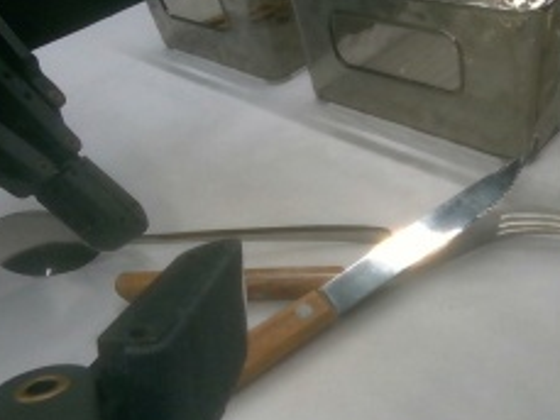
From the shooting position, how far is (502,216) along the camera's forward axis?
0.716ft

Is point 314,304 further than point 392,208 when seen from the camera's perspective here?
No

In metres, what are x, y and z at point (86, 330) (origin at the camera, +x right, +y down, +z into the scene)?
(-0.081, 0.052, 0.239)

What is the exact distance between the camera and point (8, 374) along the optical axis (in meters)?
0.23

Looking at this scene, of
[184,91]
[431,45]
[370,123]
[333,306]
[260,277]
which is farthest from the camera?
[184,91]

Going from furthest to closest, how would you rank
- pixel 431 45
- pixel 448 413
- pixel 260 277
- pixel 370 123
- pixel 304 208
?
pixel 370 123, pixel 304 208, pixel 431 45, pixel 260 277, pixel 448 413

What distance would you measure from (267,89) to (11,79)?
0.17 metres

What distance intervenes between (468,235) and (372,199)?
0.200ft

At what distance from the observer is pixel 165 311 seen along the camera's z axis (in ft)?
0.25

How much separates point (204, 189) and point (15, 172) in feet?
0.32

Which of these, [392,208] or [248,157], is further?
[248,157]

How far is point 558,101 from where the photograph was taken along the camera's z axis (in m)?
0.24

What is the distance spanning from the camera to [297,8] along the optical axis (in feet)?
0.99

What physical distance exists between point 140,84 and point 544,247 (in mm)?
319

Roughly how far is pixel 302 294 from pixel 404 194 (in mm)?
77

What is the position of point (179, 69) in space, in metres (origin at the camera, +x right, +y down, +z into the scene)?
(-0.073, -0.106, 0.425)

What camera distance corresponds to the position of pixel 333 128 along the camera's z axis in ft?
1.03

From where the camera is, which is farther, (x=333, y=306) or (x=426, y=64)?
(x=426, y=64)

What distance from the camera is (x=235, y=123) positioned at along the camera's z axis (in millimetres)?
345

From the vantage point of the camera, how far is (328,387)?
18.6 cm

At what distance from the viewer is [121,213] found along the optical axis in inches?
9.63

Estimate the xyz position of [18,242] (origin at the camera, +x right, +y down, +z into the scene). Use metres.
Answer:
(-0.121, 0.016, 0.271)

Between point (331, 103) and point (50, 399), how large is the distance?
289mm
